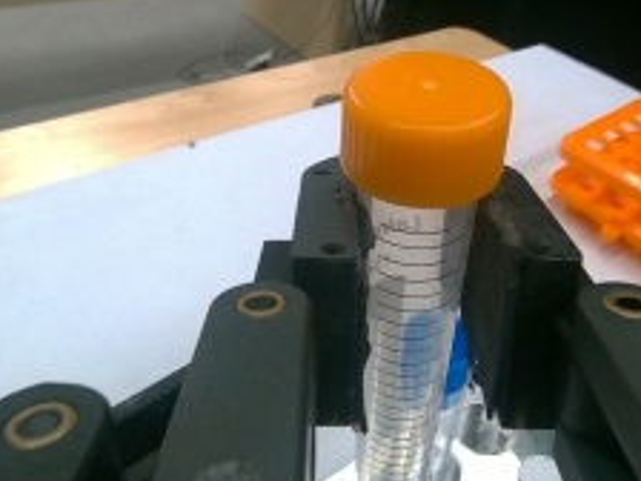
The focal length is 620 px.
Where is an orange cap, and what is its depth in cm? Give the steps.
Pixel: (424, 130)
Edges: (341, 130), (507, 130)
Size in pixels = 507 - 341 = 166 px
Real size ≈ 2.2 cm
Depth = focal length * real size / size in pixels = 620 * 2.2 / 166 = 8.2 cm
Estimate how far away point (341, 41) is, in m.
1.926
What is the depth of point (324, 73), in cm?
56.6
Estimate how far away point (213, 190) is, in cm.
37.3
